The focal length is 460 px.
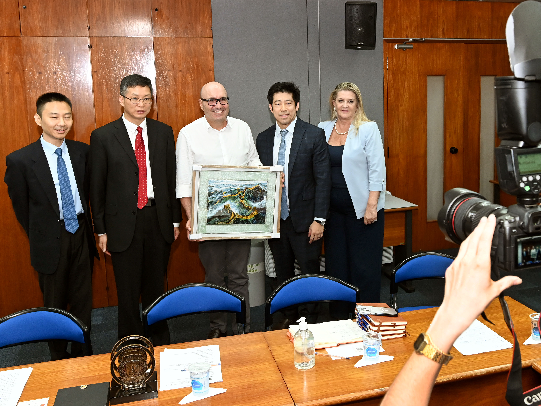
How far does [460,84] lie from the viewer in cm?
561

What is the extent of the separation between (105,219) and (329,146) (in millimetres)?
1818

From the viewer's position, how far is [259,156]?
3.81m

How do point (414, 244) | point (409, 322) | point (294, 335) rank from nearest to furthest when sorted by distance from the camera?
point (294, 335) → point (409, 322) → point (414, 244)

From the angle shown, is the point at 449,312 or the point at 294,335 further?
the point at 294,335

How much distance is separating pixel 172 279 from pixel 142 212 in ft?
5.17

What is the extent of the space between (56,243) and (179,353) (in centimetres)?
161

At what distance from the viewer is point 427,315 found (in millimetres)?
2407

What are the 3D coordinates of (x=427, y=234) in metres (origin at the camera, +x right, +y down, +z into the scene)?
(2.02, 0.41, 5.82)

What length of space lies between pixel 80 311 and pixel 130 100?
1.60m

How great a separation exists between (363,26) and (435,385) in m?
4.03

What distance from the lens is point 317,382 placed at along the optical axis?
5.99 ft

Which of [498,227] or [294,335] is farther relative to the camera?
[294,335]

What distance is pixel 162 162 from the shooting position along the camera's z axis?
3.42 metres

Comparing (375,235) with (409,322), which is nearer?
(409,322)

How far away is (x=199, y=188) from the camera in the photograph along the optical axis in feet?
10.9

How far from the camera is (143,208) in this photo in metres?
3.37

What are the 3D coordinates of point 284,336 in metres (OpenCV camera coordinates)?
(0.07, 0.65, 2.22)

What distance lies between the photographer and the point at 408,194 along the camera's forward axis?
5.65m

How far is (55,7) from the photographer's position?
4.15m

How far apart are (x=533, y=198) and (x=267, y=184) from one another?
2.35 metres

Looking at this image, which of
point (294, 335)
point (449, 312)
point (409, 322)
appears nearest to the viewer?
point (449, 312)

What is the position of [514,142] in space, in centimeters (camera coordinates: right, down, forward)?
(65, -16, 121)
